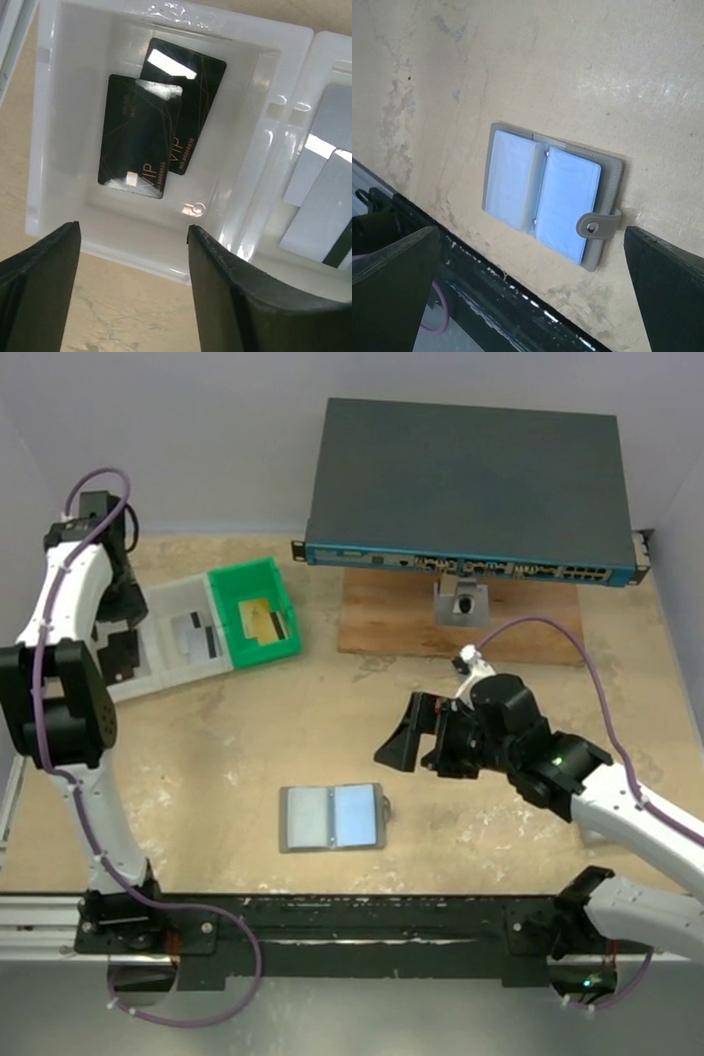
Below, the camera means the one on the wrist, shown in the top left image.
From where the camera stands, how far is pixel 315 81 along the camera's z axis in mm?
137

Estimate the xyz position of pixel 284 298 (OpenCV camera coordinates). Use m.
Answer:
(0.024, 0.027, 0.071)

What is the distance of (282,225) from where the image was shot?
0.800 ft

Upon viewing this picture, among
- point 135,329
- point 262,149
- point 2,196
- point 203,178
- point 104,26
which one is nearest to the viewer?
point 262,149

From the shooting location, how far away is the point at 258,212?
16.1 cm

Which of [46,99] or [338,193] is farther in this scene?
[338,193]

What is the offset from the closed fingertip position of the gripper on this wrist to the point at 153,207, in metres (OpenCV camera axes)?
(0.002, 0.000, 0.108)

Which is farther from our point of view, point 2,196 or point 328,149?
point 2,196

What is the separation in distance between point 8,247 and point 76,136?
6.56 inches

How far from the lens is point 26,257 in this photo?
0.315 ft

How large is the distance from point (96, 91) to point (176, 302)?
0.655 feet

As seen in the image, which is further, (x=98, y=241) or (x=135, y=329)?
(x=135, y=329)

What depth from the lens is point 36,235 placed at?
188 millimetres

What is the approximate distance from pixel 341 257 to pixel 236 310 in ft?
0.68

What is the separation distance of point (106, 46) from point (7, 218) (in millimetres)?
185

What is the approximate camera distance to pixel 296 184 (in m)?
0.23

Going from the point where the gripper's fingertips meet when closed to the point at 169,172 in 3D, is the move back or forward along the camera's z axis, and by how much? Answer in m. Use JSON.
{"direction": "forward", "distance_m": 0.095}

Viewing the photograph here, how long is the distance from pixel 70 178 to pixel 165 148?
0.234 ft

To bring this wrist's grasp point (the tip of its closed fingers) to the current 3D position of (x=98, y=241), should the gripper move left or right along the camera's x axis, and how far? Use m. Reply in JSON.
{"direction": "left", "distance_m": 0.036}

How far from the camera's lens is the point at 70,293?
12.7cm

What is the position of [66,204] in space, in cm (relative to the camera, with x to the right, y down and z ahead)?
(-7.8, 2.0, 21.7)

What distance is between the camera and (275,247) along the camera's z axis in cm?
25.2

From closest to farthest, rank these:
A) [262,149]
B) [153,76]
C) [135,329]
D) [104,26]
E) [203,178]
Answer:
[262,149] < [104,26] < [153,76] < [203,178] < [135,329]

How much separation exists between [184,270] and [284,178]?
4.16 inches

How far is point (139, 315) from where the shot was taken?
0.990 feet

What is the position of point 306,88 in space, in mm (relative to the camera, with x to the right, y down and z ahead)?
(55, -37, 139)

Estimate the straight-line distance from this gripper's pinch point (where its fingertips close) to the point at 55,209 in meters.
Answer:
0.08
